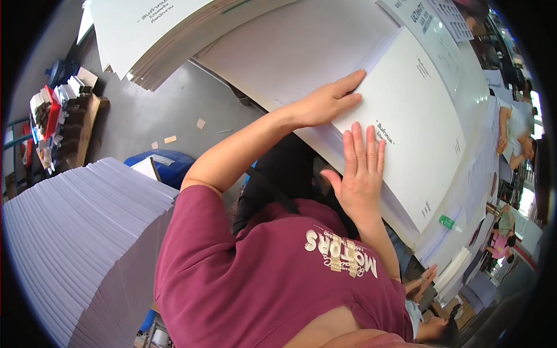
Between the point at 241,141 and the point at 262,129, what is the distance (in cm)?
3.7

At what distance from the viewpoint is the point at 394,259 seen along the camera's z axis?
0.315 metres

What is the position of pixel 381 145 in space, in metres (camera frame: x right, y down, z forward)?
(0.183, -0.058, 0.270)

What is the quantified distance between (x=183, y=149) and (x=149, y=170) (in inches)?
21.63

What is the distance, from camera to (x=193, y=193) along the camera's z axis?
24.6cm

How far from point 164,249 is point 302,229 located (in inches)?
7.33

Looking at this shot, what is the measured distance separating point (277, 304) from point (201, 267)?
8.0cm

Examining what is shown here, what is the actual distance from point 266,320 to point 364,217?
0.790 ft

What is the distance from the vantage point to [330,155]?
368 millimetres

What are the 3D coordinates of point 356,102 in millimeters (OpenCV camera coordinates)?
(123, -118, 238)

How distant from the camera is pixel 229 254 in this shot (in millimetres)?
179

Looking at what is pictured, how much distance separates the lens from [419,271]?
2062 mm

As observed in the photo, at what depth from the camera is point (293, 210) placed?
0.407 m

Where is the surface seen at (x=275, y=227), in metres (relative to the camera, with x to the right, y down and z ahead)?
(-0.001, 0.067, 0.243)

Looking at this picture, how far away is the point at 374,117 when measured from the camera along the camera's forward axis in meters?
0.261

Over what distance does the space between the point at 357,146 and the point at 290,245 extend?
18.2 centimetres

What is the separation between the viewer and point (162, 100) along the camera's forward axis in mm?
933

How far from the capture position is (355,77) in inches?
9.24
